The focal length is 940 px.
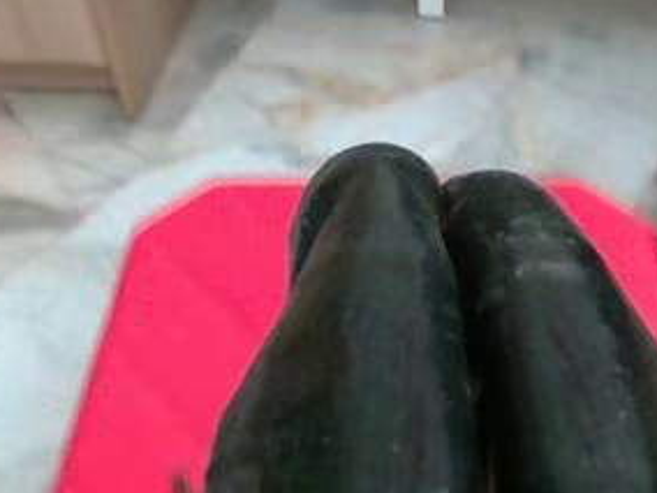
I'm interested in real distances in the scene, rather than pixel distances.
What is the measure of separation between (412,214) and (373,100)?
44.03 inches

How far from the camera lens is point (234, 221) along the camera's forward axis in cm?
46.5

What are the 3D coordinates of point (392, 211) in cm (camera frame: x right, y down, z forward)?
(0.5, -0.3, 7.5)

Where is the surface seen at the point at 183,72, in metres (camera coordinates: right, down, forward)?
(-0.196, -0.234, 1.241)

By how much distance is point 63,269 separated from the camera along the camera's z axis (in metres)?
1.017

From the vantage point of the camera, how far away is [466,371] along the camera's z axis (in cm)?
6.6

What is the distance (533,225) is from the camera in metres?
0.076

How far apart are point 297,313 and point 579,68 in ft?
3.937

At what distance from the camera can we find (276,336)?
0.067 m

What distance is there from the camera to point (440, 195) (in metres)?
0.088

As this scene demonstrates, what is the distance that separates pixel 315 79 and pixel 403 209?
115.9 centimetres

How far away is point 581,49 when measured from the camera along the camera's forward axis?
4.005ft

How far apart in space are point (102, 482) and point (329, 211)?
1.063 feet

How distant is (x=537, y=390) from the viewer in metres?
0.062

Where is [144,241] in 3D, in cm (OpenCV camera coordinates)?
(-9.1, -0.3, 46.3)

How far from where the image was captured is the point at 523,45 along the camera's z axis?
1238 millimetres
